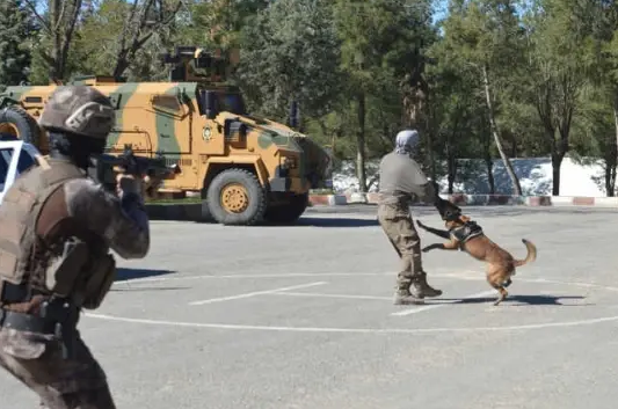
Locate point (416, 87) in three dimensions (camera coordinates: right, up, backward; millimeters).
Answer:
(3971, 4313, -40731)

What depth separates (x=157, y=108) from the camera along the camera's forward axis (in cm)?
2108

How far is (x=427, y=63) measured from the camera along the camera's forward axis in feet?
132

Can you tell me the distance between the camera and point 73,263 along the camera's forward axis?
3.54m

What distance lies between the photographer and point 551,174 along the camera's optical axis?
42.8 meters

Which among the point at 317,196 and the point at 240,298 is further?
the point at 317,196

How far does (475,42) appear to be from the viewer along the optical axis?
38.2 m

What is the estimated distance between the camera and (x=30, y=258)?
3547mm

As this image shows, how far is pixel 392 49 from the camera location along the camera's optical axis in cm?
3866

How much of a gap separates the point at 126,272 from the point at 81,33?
1123 inches

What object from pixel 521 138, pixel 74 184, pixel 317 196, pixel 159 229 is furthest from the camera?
pixel 521 138

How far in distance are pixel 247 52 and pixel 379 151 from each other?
11413 mm

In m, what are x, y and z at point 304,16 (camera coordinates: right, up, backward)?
(-0.15, 6.03, -35.54)

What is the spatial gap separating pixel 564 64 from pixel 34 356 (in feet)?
114

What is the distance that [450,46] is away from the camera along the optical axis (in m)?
39.2

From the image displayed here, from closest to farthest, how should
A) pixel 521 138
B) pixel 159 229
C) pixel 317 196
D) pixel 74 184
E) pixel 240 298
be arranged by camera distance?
pixel 74 184 < pixel 240 298 < pixel 159 229 < pixel 317 196 < pixel 521 138

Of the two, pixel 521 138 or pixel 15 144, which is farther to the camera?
pixel 521 138

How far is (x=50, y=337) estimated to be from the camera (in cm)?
357

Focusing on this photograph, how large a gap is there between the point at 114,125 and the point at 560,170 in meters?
40.5

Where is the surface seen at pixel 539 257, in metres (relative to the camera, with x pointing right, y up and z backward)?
(3.10, -0.72, -14.85)

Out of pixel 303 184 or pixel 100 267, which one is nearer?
pixel 100 267

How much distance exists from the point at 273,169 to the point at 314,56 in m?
15.3

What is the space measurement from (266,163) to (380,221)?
10.6 m
